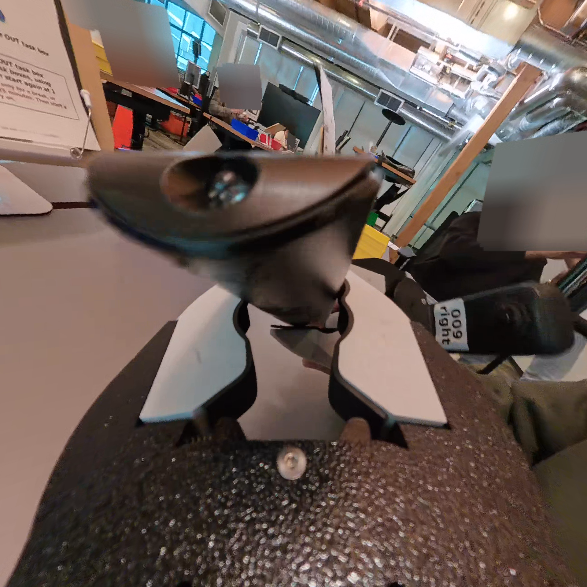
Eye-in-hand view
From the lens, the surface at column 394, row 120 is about 3.7 m away.
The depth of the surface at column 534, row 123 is 3.1 m.
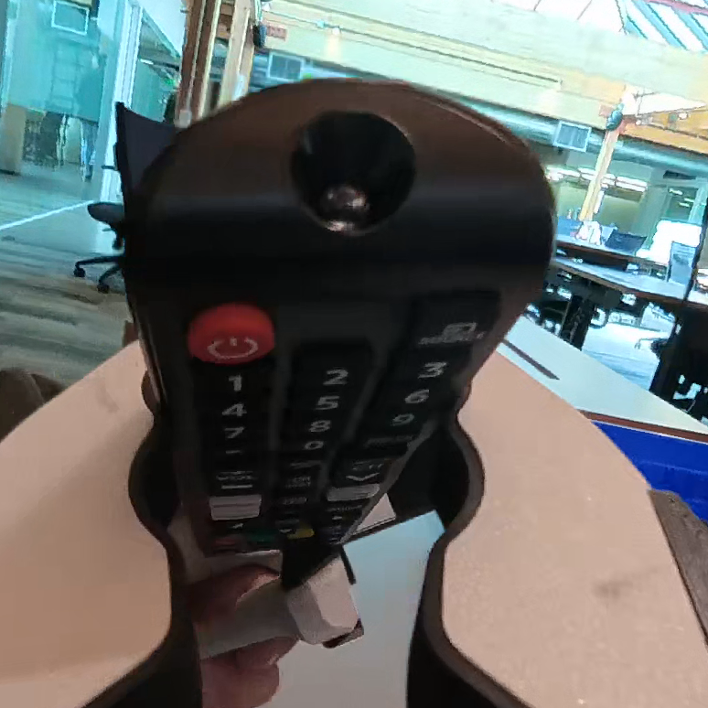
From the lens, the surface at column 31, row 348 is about 3.0 m away.
